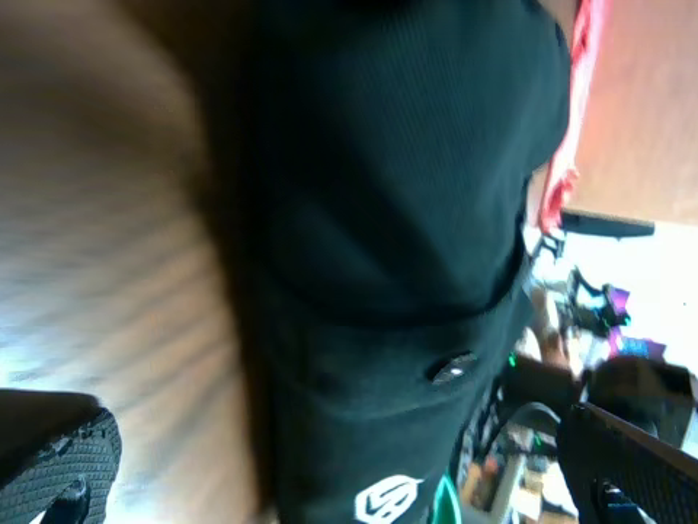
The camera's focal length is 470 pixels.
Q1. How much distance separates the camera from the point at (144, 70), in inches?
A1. 3.3 inches.

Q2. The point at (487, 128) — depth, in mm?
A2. 89 millimetres.

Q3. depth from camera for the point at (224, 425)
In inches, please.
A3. 5.2 inches.

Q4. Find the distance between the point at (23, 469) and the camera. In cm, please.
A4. 6.7 centimetres.

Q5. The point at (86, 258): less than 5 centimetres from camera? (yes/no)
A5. No.

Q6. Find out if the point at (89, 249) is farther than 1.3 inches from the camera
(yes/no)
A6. Yes.

